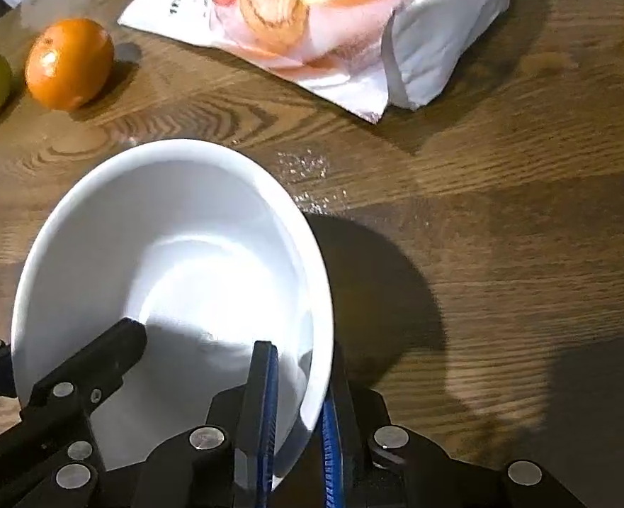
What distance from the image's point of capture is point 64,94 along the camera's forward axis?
219mm

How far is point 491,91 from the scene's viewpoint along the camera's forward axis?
17.0cm

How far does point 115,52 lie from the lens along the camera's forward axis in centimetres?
25.5

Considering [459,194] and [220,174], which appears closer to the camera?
[220,174]

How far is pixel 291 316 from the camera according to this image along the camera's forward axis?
0.14 meters

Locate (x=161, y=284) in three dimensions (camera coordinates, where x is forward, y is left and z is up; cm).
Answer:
(16.1, 5.8, -1.2)

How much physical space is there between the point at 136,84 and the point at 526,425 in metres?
0.27

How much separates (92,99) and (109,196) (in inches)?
6.04

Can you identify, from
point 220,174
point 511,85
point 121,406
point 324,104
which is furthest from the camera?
point 324,104

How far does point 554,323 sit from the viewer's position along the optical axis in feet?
0.46

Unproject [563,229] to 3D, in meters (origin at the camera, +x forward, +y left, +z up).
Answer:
(0.146, -0.096, 0.009)

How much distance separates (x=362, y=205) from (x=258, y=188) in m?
0.07

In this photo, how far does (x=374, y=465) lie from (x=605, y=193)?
140mm

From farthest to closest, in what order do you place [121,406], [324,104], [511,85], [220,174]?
1. [324,104]
2. [511,85]
3. [121,406]
4. [220,174]

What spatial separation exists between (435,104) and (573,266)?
8.8cm

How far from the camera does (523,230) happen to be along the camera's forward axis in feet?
0.50

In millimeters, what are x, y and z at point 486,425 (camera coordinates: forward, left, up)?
(136, -61, -60)

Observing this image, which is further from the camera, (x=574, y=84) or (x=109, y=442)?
(x=574, y=84)

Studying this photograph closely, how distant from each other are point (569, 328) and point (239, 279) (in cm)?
12.1

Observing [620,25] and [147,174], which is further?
[620,25]

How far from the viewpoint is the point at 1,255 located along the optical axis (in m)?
0.23

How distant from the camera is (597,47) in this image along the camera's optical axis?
0.16 m

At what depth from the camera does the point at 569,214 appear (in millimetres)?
147
